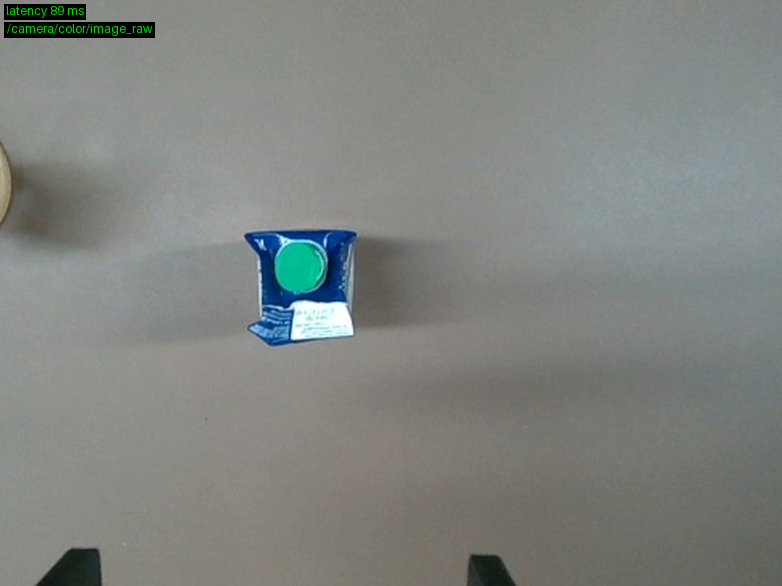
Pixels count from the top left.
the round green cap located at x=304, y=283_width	3.2 centimetres
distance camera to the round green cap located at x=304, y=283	37.7 centimetres
